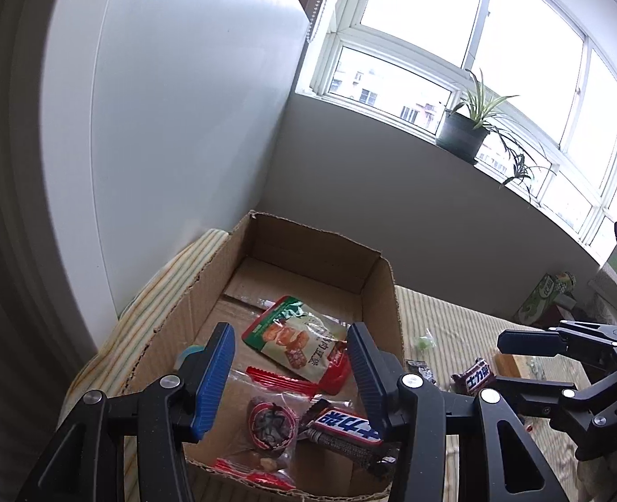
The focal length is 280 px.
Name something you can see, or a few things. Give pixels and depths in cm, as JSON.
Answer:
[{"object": "dark chocolate bar", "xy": [348, 428], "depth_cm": 13.7}, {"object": "potted plant", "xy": [468, 128], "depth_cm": 61.2}]

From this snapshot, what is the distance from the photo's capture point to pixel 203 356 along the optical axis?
89 millimetres

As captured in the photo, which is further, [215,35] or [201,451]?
[215,35]

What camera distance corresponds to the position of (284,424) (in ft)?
0.489

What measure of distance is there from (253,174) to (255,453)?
1.748 feet

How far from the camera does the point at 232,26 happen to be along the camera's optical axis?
0.205 meters

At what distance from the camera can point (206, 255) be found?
12.52 inches

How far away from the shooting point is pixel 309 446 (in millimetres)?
160

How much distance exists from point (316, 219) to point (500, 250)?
2.112 ft

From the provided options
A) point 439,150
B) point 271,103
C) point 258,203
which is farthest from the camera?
point 258,203

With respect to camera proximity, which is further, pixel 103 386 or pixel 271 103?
pixel 271 103

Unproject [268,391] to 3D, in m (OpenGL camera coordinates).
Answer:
(-0.027, -0.096, -0.170)

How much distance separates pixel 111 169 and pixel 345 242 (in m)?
0.247

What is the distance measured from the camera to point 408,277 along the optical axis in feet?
2.851

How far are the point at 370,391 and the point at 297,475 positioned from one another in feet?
0.435

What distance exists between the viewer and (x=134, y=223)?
18.8 cm

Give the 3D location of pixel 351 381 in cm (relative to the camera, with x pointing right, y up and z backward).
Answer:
(4.1, -11.9, -23.0)

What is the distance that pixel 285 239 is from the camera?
0.320 metres
